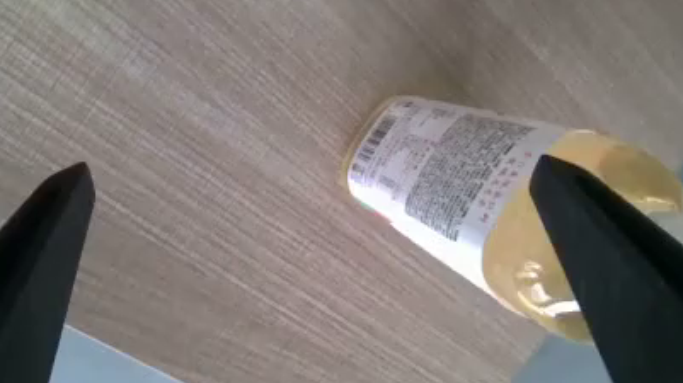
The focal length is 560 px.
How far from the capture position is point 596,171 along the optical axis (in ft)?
0.589

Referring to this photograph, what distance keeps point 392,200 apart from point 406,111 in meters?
0.049

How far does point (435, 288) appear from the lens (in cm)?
34.8

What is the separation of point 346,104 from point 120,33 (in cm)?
11.6

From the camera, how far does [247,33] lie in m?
0.263

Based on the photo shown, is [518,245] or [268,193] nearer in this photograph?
[518,245]

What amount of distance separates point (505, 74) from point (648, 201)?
0.164 metres

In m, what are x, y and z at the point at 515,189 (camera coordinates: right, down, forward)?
(0.054, 0.000, 0.186)

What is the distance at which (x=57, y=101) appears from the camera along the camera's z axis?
23.6 centimetres

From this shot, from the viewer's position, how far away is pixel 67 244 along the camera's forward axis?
0.100 meters

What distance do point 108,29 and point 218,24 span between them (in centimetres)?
5.0

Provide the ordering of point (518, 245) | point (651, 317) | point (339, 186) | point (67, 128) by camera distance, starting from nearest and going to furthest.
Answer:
point (651, 317) → point (518, 245) → point (67, 128) → point (339, 186)

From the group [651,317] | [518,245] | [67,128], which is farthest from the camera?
[67,128]

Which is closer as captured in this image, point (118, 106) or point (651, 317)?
point (651, 317)

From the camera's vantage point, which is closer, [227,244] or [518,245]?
[518,245]

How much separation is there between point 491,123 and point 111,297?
195 mm

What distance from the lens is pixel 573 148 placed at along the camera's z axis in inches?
7.42

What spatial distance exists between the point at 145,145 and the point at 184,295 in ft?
0.269

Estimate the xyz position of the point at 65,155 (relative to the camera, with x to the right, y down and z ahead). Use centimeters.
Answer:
(-12.7, -1.7, 24.2)

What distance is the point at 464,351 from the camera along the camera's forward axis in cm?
37.0

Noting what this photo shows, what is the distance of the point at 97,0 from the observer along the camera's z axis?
23.3 centimetres

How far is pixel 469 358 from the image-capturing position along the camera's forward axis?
373 mm

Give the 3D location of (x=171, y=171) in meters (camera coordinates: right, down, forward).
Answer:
(-0.083, -0.010, 0.264)
